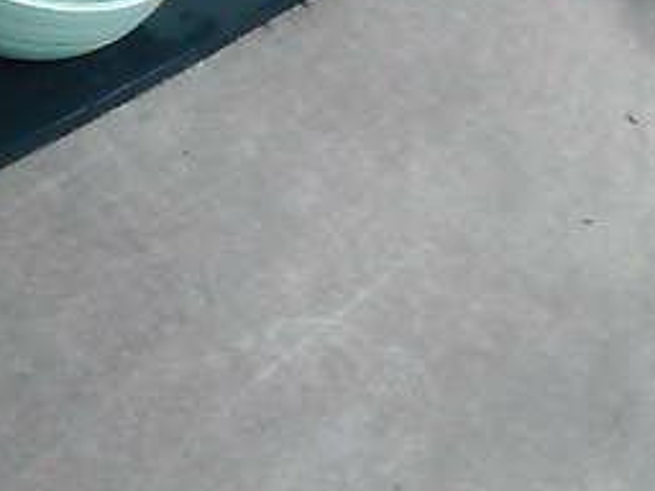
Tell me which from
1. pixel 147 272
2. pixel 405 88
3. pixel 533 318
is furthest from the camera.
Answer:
pixel 405 88

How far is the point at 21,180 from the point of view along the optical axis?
0.398 meters

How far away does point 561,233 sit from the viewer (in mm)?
496

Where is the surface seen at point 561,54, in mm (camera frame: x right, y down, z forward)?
(109, -88, 557)

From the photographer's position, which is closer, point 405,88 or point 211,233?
point 211,233

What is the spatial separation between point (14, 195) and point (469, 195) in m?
0.187

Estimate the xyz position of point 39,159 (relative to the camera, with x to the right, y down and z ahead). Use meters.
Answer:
(-0.099, -0.029, 0.405)

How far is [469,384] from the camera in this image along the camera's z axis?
43.3cm

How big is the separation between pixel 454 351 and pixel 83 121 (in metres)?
0.160

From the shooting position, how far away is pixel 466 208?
480 millimetres

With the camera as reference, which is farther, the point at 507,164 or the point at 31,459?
the point at 507,164

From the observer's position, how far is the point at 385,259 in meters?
0.447

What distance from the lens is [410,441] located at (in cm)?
40.8

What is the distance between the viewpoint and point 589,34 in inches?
22.59

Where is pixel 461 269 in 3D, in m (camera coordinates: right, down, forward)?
(0.053, 0.010, 0.461)

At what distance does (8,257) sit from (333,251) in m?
0.121

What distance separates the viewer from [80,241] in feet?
1.294

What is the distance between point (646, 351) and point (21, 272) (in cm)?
25.5

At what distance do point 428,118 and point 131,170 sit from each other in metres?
0.139

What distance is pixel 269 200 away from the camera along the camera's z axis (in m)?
0.438

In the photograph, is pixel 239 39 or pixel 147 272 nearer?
pixel 147 272

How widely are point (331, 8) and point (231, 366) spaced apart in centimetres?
18.3

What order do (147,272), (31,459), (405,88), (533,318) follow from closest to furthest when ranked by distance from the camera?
(31,459), (147,272), (533,318), (405,88)
